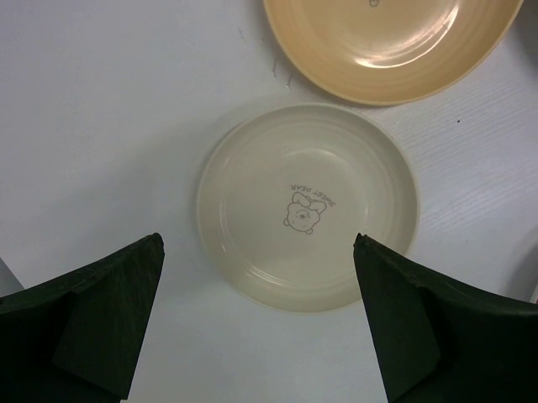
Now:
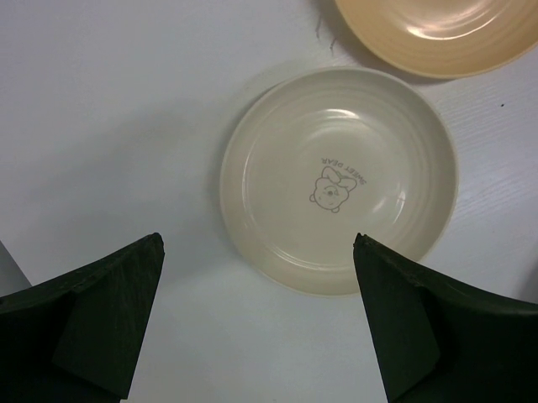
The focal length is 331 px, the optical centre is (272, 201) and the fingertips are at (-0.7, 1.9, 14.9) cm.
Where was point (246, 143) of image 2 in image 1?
[218, 176]
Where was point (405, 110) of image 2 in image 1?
[362, 135]
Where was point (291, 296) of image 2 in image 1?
[274, 314]
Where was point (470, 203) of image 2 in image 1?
[440, 216]
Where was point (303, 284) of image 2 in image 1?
[282, 303]
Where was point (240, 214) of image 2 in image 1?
[219, 240]
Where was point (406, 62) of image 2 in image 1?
[356, 93]
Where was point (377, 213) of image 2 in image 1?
[348, 232]
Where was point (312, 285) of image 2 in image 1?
[291, 303]
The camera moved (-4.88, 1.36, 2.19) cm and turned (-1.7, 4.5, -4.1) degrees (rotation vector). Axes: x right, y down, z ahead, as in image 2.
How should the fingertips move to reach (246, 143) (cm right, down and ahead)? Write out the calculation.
Same point in image 1: (218, 176)
Lens distortion: small
Without the rotation = (218, 176) rotated by (1.7, -4.5, 4.1) degrees = (193, 161)
Shift in x = 193 - 246 = -53 px
Pixels from centre = 193 - 272 = -79 px
Depth = (focal length * move right - pixels from centre * move ahead) / shift = (331 * (-4.88) - (-79) * 2.19) / (-53) = (-1615.28 - (-173.01)) / (-53) = -1442.27 / (-53) = 27.2 cm
Right of the camera = (x - centre x) * depth / focal length = (246 - 272) * 27.2 / 331 = -2.1 cm
Down from the camera = (y - centre y) * depth / focal length = (143 - 201) * 27.2 / 331 = -4.8 cm
Offset = (right, down, depth) - fingertips = (-2.1, -4.8, 27.2) - (-0.7, 1.9, 14.9) = (-1.4, -6.7, 12.3) cm
Would closing now pinch that exact spot? no
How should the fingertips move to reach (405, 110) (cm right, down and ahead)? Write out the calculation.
Same point in image 1: (362, 135)
Lens distortion: small
Without the rotation = (362, 135) rotated by (1.7, -4.5, 4.1) degrees = (340, 132)
Shift in x = 340 - 405 = -65 px
Pixels from centre = 340 - 272 = 68 px
Depth = (focal length * move right - pixels from centre * move ahead) / shift = (331 * (-4.88) - 68 * 2.19) / (-65) = (-1615.28 - 148.92) / (-65) = -1764.2 / (-65) = 27.1 cm
Right of the camera ≈ 11.1 cm
Down from the camera ≈ -7.6 cm
Offset = (right, down, depth) - fingertips = (11.1, -7.6, 27.1) - (-0.7, 1.9, 14.9) = (11.8, -9.5, 12.2) cm
Would closing now pinch that exact spot? no
